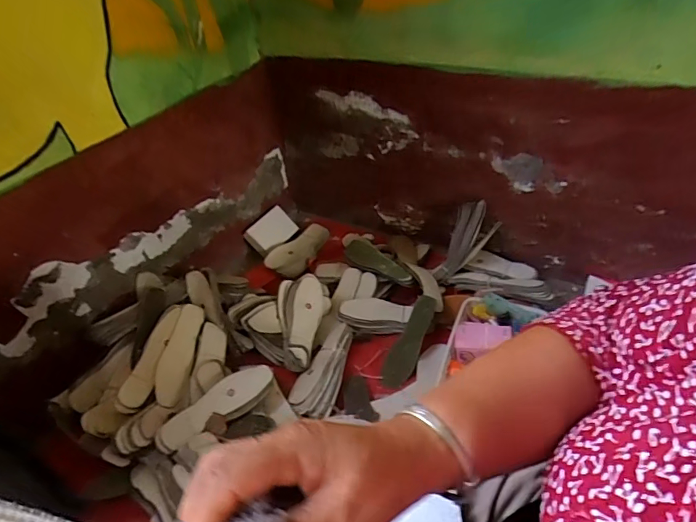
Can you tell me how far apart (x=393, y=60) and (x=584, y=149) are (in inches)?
19.61

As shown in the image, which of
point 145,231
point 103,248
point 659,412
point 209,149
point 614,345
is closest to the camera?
point 659,412

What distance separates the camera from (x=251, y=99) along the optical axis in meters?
1.323

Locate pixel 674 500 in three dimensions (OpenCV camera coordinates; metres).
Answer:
(0.138, 0.101, 0.189)

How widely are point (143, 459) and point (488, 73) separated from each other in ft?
3.529

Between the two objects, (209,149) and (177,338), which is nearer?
(177,338)

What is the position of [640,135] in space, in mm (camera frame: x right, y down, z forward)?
(581, -249, 889)

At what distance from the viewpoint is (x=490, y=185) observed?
112.6cm

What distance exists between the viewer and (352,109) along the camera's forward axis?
1.286m

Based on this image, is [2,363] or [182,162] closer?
[2,363]

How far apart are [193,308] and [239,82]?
0.664 m

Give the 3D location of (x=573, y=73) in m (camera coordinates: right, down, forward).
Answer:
(0.436, -0.364, 0.868)

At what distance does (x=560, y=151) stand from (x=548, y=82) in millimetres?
161

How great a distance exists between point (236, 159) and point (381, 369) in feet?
2.451

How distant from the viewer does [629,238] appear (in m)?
1.012

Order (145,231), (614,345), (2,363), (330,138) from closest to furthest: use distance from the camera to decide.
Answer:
(614,345) → (2,363) → (145,231) → (330,138)

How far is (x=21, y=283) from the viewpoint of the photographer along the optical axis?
0.885 m

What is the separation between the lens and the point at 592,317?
33.1 cm

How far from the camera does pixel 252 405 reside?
0.912m

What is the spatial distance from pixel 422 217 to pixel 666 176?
1.970ft

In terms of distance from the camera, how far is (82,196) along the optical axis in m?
0.964

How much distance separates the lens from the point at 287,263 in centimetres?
135.9

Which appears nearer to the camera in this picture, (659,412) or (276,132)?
(659,412)
